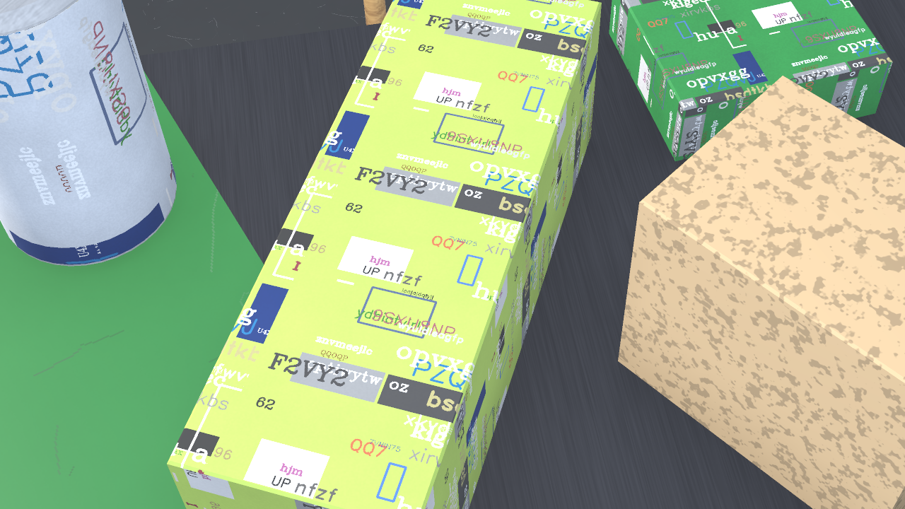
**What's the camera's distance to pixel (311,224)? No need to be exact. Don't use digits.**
Forty centimetres

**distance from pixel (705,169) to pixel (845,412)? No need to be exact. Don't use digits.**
Eight centimetres

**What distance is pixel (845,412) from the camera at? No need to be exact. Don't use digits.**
Thirty-seven centimetres

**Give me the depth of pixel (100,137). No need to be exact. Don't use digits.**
Forty-three centimetres

